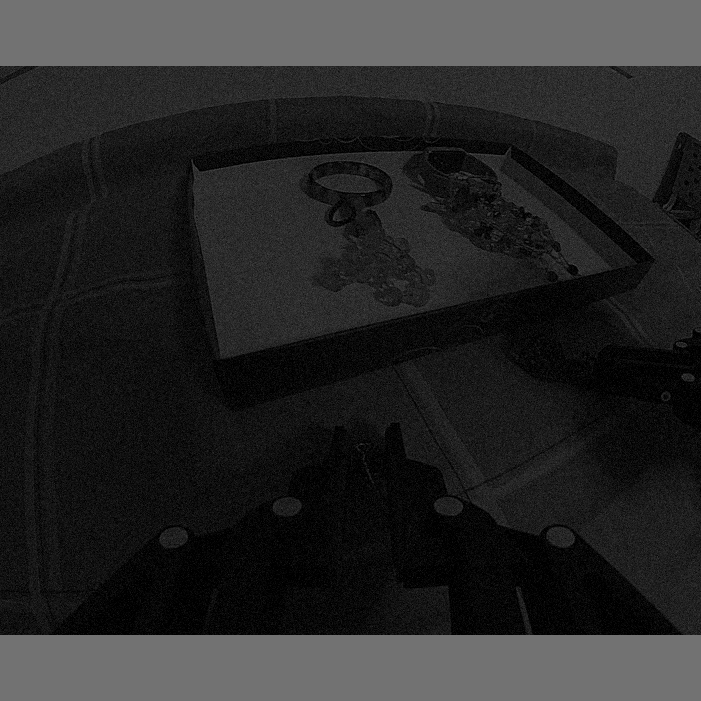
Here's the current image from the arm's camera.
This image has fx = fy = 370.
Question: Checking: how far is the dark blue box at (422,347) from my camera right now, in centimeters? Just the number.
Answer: 15.3

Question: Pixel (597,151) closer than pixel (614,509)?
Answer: No

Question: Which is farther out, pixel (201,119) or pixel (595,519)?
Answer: pixel (201,119)

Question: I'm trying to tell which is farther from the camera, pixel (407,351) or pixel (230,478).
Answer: pixel (407,351)

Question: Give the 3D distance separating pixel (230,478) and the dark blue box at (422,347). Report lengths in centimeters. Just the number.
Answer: 9.3

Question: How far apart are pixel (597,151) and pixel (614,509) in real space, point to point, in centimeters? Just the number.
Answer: 58.4

